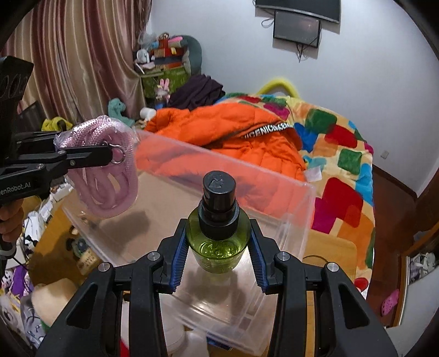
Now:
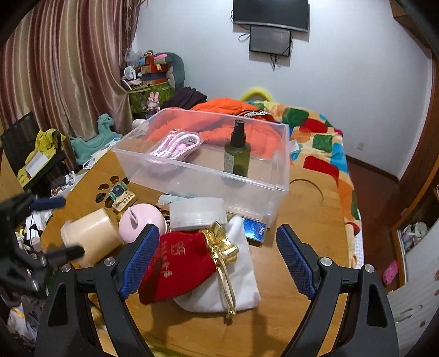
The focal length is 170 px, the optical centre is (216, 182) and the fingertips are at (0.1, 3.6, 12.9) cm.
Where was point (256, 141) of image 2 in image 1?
[263, 185]
